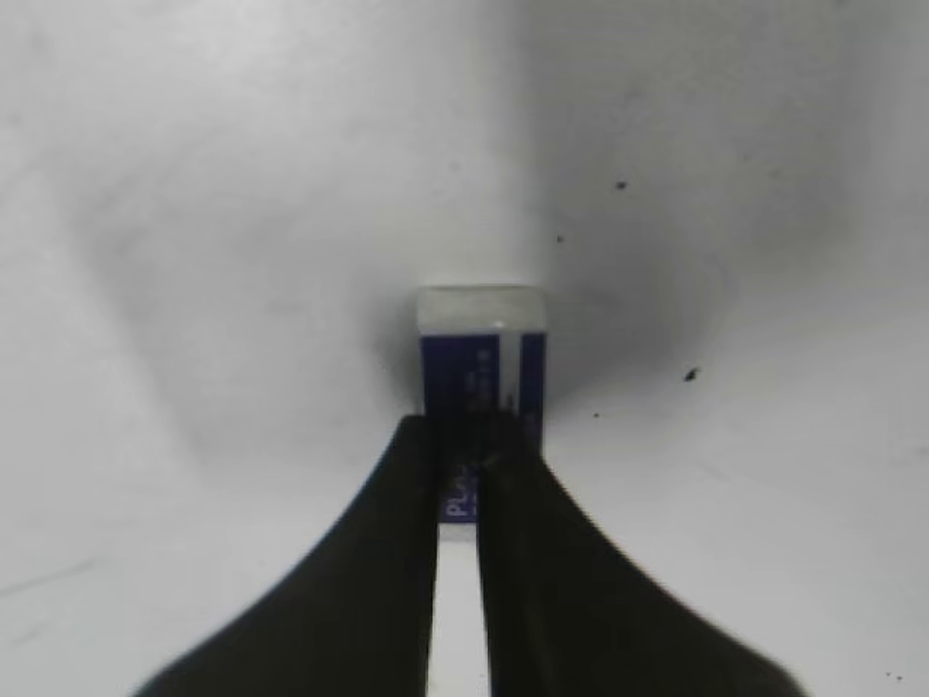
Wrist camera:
Q: depth from camera for the blue-sleeved white rectangular eraser at pixel column 482, row 363
(Unit: inches) Format: JSON
A: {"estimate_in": 4.4}
Q: I'm trying to aim at the blue-sleeved white rectangular eraser at pixel column 482, row 363 — tell me the sideways and up/down shift. (Unit: inches) Format: JSON Count right and up as positive.
A: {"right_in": 0.1, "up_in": 0.8}
